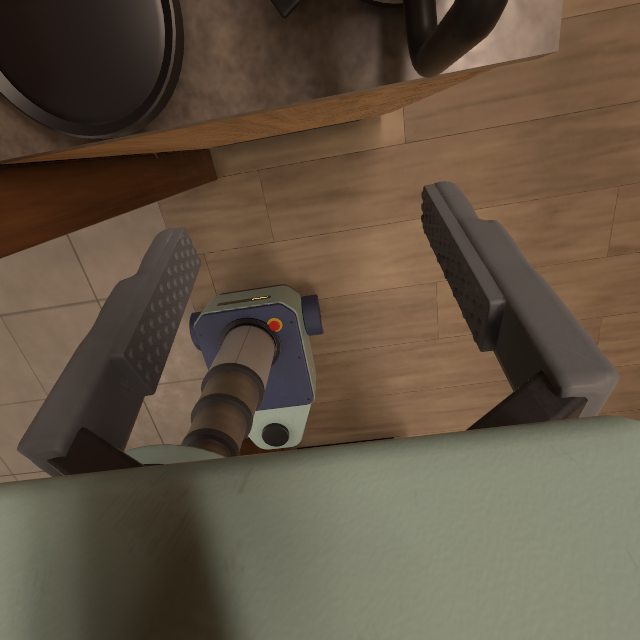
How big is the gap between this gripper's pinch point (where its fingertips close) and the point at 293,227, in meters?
1.174

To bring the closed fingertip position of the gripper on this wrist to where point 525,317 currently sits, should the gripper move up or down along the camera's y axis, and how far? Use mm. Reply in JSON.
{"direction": "down", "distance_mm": 32}

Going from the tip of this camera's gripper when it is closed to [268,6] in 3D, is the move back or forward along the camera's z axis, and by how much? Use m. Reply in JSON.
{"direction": "forward", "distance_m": 0.182}

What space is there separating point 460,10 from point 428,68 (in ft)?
0.261

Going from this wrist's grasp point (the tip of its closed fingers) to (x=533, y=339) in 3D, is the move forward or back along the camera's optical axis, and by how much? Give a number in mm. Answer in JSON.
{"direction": "back", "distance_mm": 63}

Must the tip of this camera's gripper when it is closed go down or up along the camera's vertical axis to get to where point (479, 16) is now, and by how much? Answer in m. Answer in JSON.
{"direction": "up", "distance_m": 0.109}

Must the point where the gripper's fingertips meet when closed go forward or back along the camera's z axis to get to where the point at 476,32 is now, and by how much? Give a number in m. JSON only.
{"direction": "forward", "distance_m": 0.053}

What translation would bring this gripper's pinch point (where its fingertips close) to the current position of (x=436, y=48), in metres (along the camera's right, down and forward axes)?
(0.074, -0.128, 0.090)

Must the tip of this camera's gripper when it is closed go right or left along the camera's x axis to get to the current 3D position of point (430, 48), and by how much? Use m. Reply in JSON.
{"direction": "right", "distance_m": 0.074}

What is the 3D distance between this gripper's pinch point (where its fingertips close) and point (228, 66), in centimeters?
28.9

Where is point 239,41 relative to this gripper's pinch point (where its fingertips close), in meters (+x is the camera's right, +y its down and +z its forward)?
(-0.065, -0.209, 0.193)

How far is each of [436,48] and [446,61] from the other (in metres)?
0.011

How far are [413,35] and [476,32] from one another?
11.7 cm

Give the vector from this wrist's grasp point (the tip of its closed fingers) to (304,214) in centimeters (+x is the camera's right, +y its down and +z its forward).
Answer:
(-4.6, -32.0, 111.7)

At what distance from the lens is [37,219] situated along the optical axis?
0.462 metres

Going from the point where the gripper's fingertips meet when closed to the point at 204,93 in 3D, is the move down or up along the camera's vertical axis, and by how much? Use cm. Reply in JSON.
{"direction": "up", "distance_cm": 17.4}

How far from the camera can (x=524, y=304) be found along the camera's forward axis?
0.074 metres

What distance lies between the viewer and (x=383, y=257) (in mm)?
1306

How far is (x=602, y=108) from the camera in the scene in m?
1.098

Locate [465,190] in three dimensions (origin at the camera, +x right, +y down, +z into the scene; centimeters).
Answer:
(46.9, -41.8, 120.4)
